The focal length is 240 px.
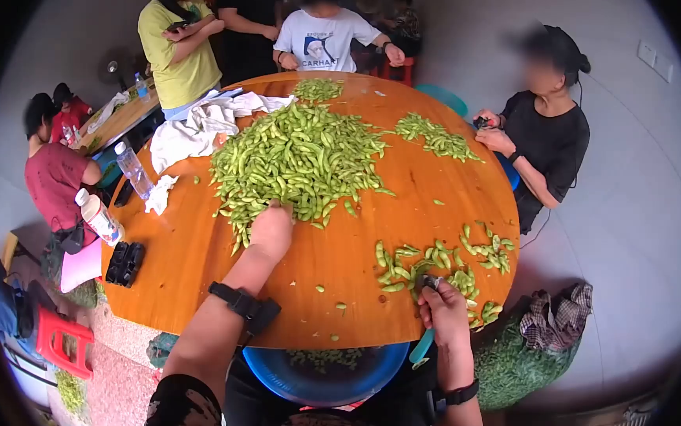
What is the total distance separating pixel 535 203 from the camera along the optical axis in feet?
2.449

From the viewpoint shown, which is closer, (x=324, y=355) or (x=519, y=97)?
(x=324, y=355)

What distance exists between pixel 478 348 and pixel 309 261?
83.4cm

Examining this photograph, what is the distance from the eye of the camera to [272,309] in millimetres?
360

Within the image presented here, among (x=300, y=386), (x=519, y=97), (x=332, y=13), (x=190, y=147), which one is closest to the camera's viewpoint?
(x=300, y=386)

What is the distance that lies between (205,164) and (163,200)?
16.3 centimetres

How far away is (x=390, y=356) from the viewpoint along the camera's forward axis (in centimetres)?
52.0

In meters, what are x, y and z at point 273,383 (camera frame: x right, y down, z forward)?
(-0.155, 0.388, 0.433)

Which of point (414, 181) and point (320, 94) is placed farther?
point (320, 94)

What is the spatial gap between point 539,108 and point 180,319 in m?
1.180

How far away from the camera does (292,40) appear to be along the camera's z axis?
1053 mm

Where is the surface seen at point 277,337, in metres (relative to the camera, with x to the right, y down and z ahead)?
(-0.104, 0.205, 0.350)

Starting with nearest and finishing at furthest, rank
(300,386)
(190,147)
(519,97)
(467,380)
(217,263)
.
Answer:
(467,380)
(217,263)
(300,386)
(190,147)
(519,97)

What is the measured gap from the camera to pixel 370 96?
87.0 cm

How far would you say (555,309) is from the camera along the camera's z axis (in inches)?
23.46

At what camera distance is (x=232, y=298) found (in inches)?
12.09

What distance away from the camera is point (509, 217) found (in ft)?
1.736

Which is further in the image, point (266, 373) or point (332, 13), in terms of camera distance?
point (332, 13)

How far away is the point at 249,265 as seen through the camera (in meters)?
0.348

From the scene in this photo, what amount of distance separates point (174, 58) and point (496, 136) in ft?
4.252

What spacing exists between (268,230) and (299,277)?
0.105 meters

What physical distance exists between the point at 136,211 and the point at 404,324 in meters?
0.708

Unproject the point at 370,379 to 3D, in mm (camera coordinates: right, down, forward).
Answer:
(71, 409, 487)
